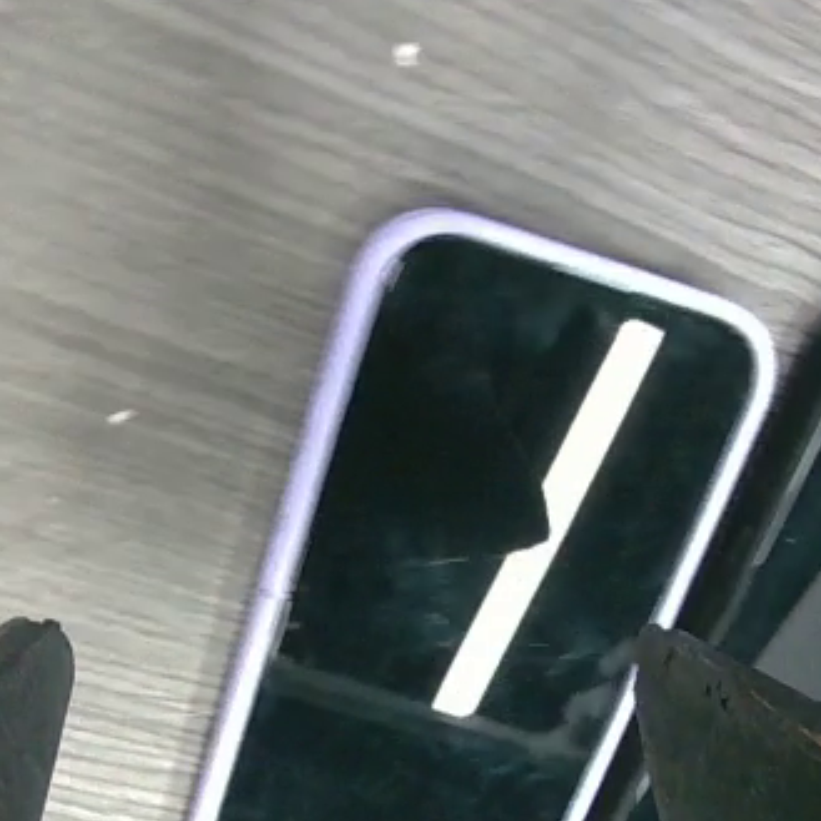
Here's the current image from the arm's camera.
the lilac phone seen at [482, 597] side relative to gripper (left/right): right
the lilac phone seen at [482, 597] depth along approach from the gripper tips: 0.9 in
